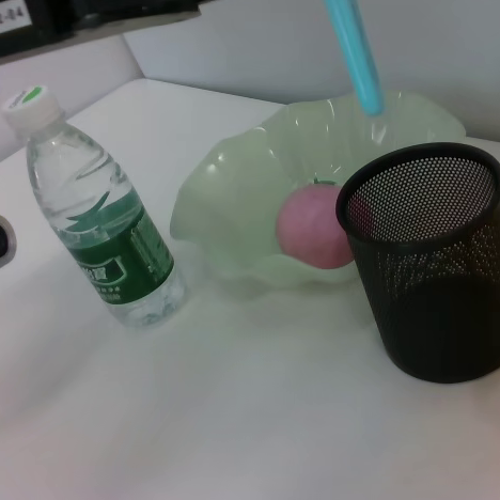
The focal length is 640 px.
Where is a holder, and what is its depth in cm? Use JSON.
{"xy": [435, 265], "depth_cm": 30.1}
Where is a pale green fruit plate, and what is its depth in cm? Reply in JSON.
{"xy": [215, 190], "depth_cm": 51.5}
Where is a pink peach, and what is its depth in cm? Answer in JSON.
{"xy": [313, 228], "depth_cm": 41.7}
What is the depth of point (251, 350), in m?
0.421
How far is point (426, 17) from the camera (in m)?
0.511
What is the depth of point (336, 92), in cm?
64.7
